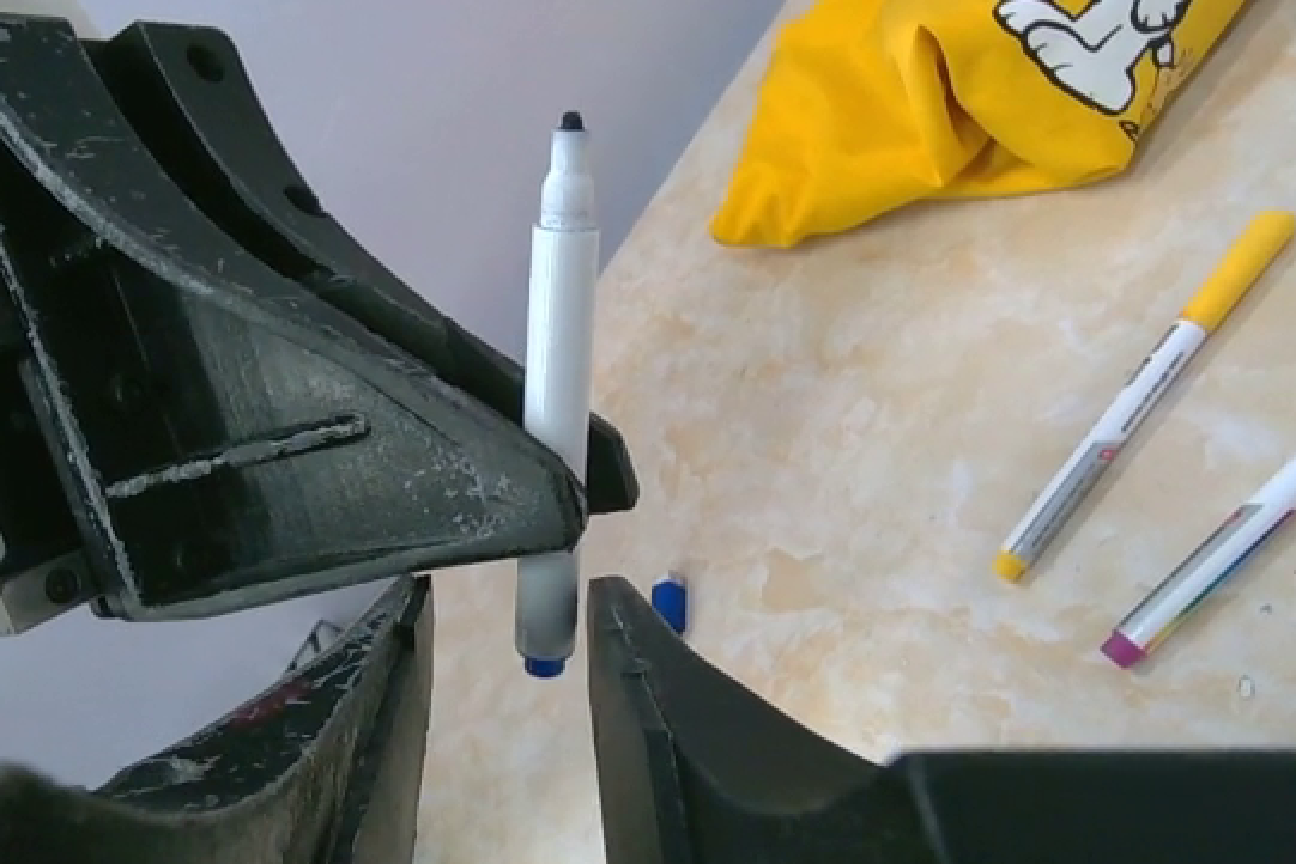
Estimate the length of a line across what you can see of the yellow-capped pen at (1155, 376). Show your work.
Actual size ≈ 14.1 cm
Opposite edges: (999, 574), (1284, 214)
Apparent size = √((1284 − 999)² + (574 − 214)²) = 459 px
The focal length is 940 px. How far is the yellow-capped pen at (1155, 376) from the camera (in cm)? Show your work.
Depth = focal length × actual size / apparent size = 940 × 14.1 / 459 = 28.9 cm
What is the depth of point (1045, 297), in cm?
35.7
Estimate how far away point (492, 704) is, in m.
0.515
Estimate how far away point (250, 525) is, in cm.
15.5
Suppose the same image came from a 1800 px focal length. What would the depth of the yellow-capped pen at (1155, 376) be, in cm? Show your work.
Depth = focal length × actual size / apparent size = 1800 × 14.1 / 459 = 55.3 cm
